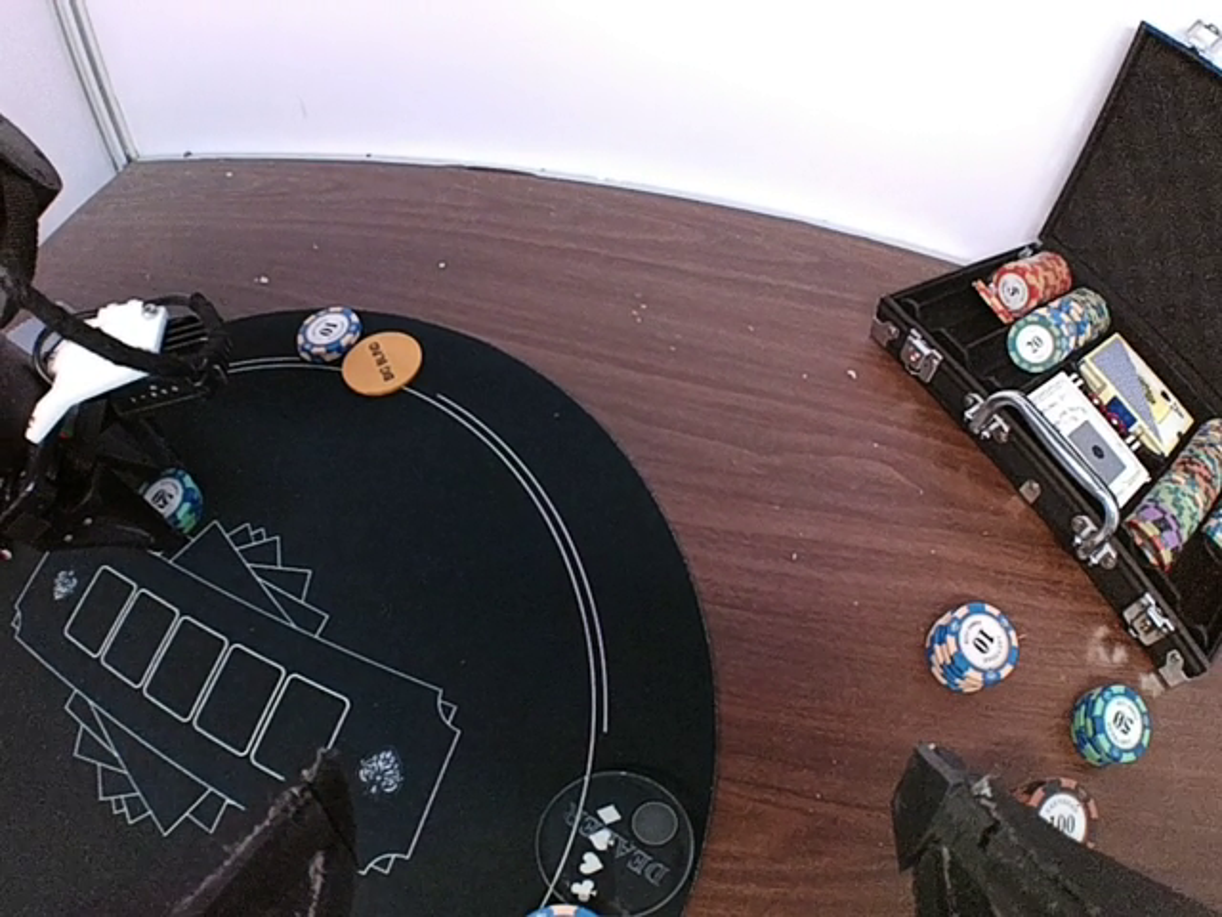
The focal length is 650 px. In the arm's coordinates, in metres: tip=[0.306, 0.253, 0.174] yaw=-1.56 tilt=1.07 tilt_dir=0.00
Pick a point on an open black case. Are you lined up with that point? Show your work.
Open black case: at (1127, 383)
Spot straight below the gripper: (619, 849)
Offset right in the image ≈ 0.352 m
Offset up in the image ≈ 0.239 m
Image right, in the arm's axes = (cos(yaw), sin(yaw)) = (cos(-1.56), sin(-1.56)) = (0.011, -1.000)
Image up, in the arm's axes = (-sin(yaw), cos(yaw)) = (1.000, 0.011)
Move = offset right × image right + offset up × image up = 0.352 × (0.011, -1.000) + 0.239 × (1.000, 0.011) = (0.243, -0.349) m
Target = tip + move = (0.306, 0.253) + (0.243, -0.349) = (0.549, -0.096) m
Length of the move = √(0.243² + (-0.349)²) = 0.425 m
Lined up (within 0.02 m)? 0.425 ≥ 0.02, so no
